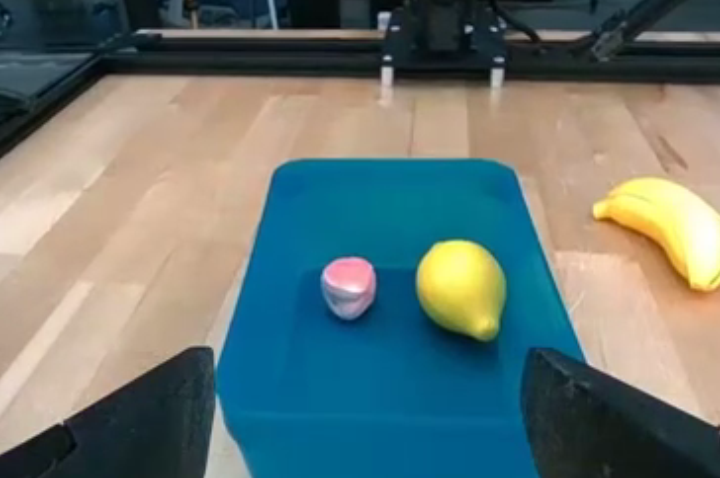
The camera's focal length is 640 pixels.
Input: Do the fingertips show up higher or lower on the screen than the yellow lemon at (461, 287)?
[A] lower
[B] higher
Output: A
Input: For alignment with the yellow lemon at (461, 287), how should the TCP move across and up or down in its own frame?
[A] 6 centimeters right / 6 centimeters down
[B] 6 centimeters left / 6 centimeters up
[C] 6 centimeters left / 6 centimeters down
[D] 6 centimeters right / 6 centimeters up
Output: A
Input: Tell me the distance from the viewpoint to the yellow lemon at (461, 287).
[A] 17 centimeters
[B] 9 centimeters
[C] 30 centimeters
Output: C
